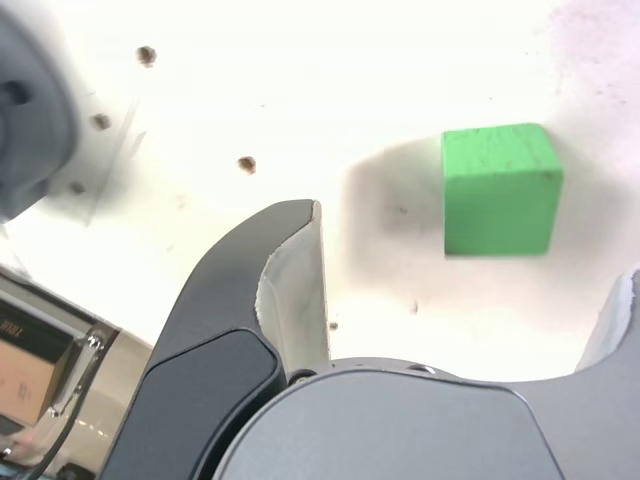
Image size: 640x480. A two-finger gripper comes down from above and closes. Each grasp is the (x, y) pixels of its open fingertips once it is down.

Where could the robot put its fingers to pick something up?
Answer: [[415, 182], [569, 173]]

